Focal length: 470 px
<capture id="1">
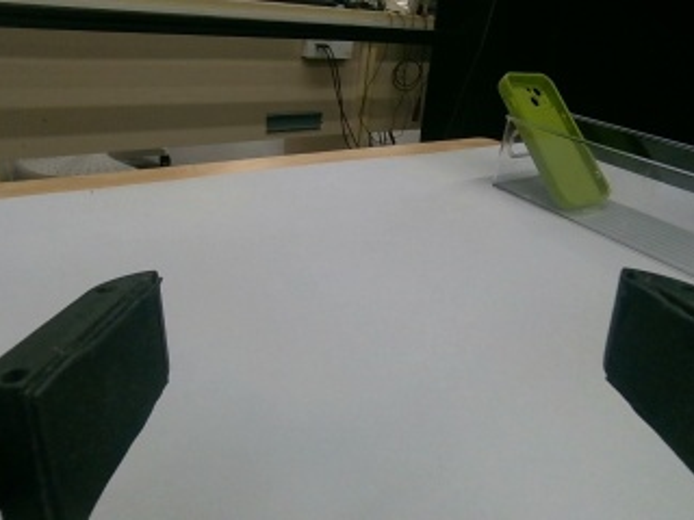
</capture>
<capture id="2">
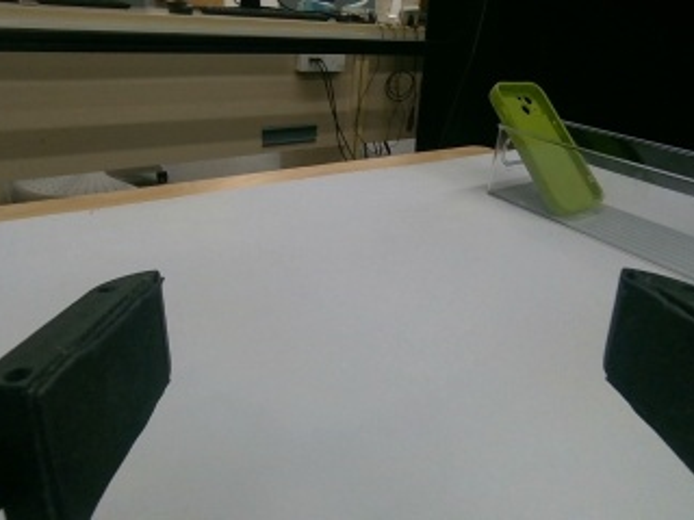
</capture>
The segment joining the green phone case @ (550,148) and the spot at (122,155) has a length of 1270 millimetres.
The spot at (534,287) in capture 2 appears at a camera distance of 338 millimetres.
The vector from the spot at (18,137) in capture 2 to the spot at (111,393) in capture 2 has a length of 1443 millimetres.
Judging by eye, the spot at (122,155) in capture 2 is 1365 millimetres from the camera.
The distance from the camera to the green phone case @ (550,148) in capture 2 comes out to 447 millimetres.
